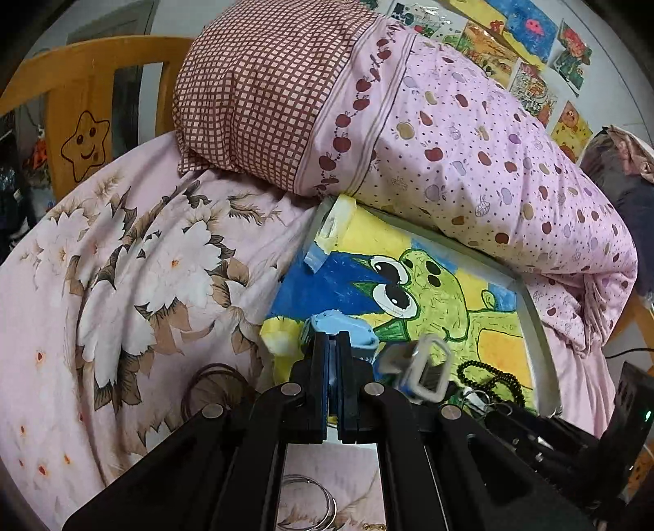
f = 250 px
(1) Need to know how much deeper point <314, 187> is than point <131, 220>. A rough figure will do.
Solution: 8 centimeters
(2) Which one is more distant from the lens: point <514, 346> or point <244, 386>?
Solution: Point <514, 346>
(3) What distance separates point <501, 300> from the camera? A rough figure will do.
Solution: 32 centimeters
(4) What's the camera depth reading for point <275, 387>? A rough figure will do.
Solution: 8 centimeters
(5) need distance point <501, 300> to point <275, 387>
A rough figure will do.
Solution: 38 centimeters
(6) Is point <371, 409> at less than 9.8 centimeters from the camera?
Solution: Yes
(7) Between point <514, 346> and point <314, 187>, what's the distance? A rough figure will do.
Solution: 34 centimeters
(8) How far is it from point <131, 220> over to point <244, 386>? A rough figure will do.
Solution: 20 centimeters
